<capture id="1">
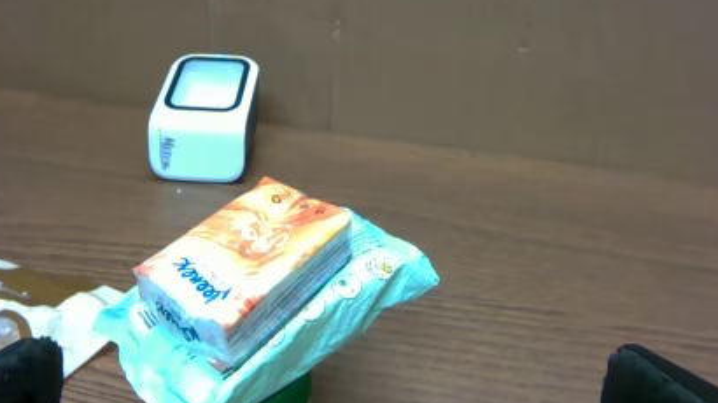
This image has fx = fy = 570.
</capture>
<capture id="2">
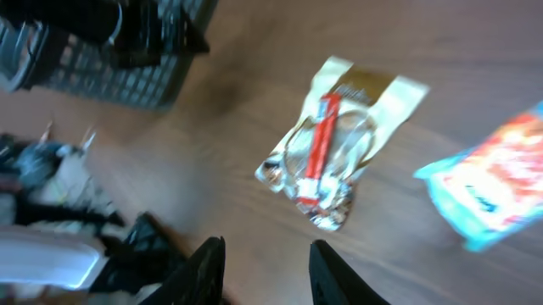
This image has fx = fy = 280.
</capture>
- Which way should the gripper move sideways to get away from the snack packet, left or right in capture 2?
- Left.
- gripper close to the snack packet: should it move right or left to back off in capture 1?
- Right.
